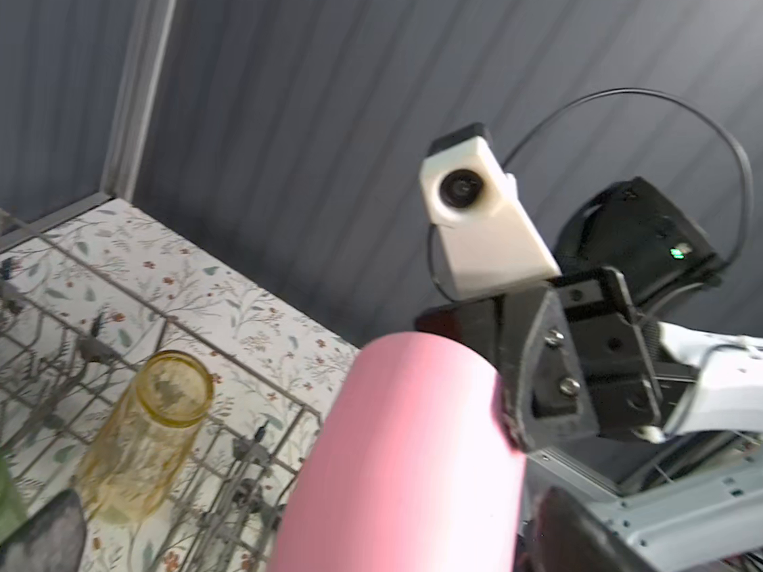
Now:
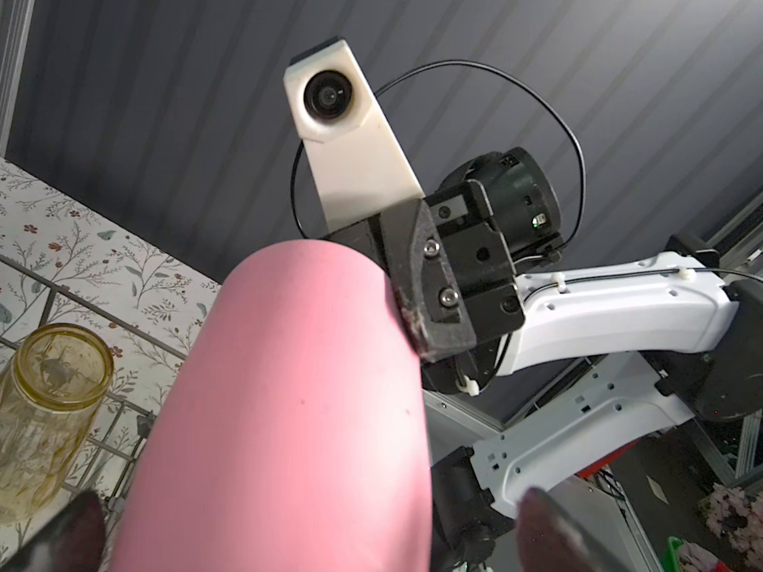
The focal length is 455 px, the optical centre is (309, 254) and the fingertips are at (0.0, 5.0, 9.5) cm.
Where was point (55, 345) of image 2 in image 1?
[166, 369]
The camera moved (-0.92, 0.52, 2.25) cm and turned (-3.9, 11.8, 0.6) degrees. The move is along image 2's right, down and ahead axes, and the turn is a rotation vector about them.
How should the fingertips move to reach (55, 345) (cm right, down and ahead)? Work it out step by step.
Same point in image 1: (166, 369)
Lens distortion: small
Corrected for the turn = (166, 369) rotated by (3.9, -11.8, -0.6) degrees = (59, 348)
Disparity in x = 59 - 55 = 4 px, too small to triangulate
Depth by eye ≈ 30.3 cm
Right of the camera ≈ -16.9 cm
Down from the camera ≈ 5.7 cm
From the fingertips = (right, down, depth) - fingertips = (-16.9, 5.7, 30.3) - (0.0, 5.0, 9.5) = (-16.9, 0.7, 20.8) cm
Would closing now pinch that exact spot? no
